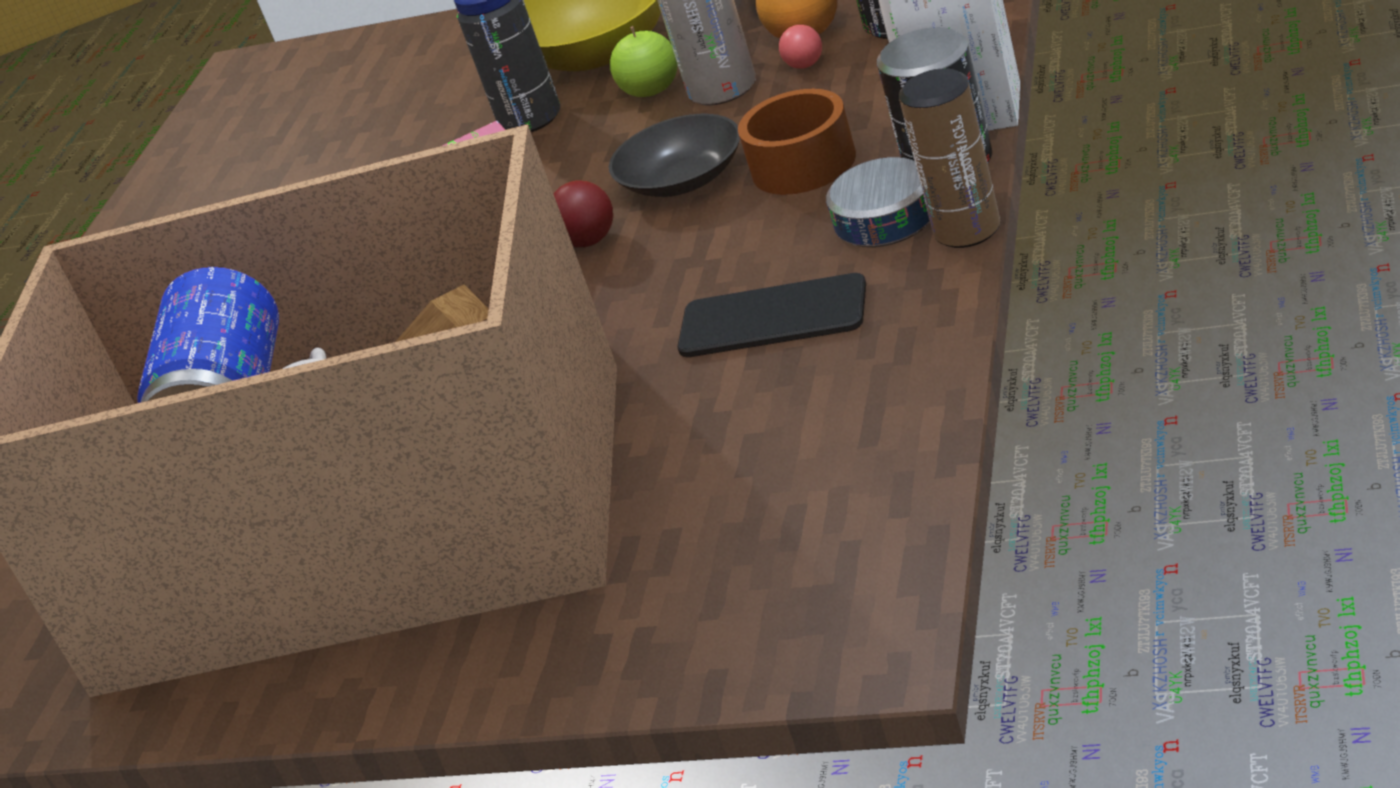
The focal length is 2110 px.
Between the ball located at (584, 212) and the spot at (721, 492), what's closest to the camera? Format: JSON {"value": "spot at (721, 492)"}
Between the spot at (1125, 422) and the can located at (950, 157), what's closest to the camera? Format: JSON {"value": "can located at (950, 157)"}
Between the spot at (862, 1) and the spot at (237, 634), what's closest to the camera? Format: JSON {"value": "spot at (237, 634)"}
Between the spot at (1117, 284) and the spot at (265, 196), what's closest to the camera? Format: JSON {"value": "spot at (265, 196)"}
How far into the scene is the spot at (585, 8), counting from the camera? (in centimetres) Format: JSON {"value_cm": 215}
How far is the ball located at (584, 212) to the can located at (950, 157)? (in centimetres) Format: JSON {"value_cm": 34}
